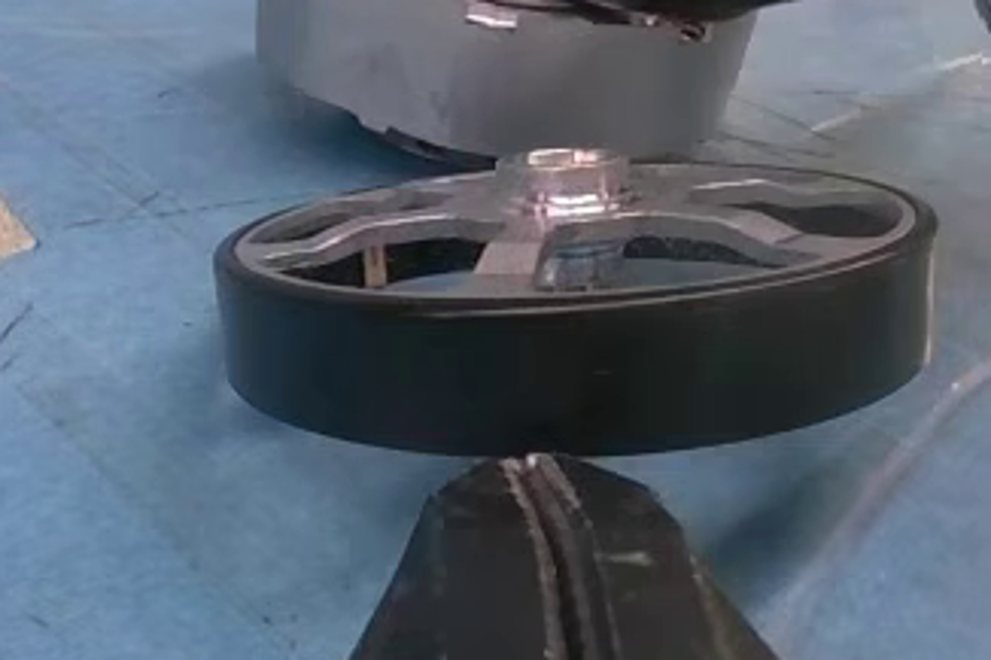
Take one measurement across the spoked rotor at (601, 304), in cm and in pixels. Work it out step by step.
True size ≈ 7.5 cm
Edge pixels: (216, 297), (931, 311)
Size in pixels = sqrt((931 - 216)^2 + (311 - 297)^2) = 715 px
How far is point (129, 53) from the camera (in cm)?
25.7
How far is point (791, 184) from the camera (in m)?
0.15
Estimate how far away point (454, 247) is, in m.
0.14
